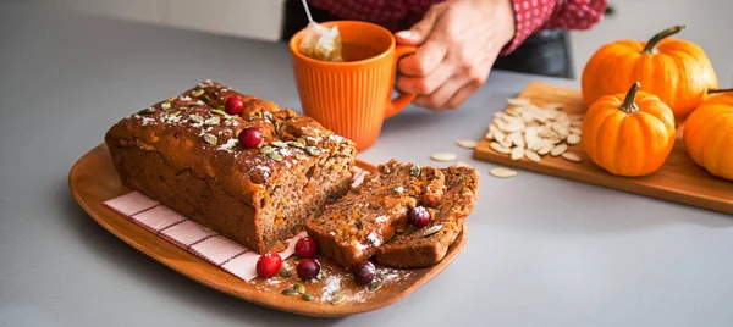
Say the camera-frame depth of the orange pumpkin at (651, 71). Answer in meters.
about 1.085 m
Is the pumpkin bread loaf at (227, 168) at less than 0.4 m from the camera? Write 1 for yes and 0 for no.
0
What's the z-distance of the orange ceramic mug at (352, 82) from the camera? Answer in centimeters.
about 103.7 cm
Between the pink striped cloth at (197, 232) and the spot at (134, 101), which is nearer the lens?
the pink striped cloth at (197, 232)
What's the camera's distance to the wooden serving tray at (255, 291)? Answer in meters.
about 0.861 m
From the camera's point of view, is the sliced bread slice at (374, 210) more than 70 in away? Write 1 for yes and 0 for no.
0
